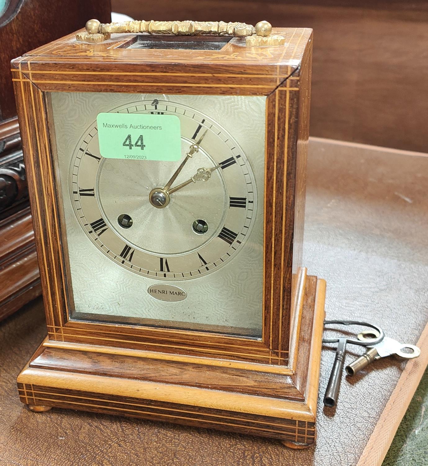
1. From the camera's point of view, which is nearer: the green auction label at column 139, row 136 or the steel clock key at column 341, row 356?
the green auction label
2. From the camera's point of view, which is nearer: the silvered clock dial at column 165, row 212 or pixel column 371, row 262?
the silvered clock dial at column 165, row 212
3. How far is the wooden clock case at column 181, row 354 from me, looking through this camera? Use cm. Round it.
58 cm
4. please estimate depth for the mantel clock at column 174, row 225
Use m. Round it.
0.56 m
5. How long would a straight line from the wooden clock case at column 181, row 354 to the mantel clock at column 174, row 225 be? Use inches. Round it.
3 in
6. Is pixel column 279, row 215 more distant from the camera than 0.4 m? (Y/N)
Y
